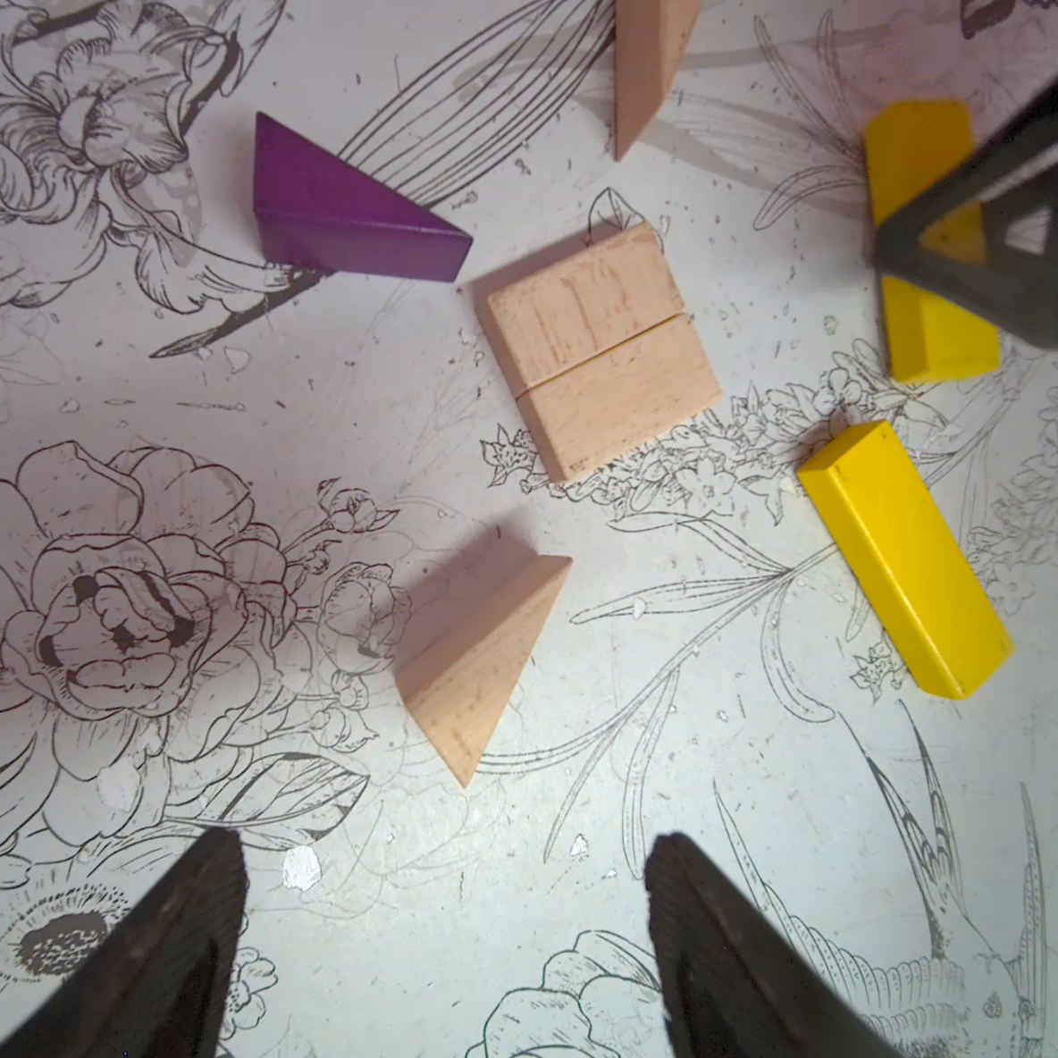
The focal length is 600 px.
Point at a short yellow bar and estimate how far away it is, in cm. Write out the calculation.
Location: (863, 482)
Edge pixels: (837, 437), (979, 686)
Apparent size = √((979 − 837)² + (686 − 437)²) = 287 px
Physical size ≈ 9.5 cm
Depth = focal length × physical size ÷ apparent size = 600 × 9.5 ÷ 287 = 19.9 cm
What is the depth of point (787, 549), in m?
0.21
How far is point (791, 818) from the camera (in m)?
0.21
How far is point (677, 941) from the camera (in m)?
0.09
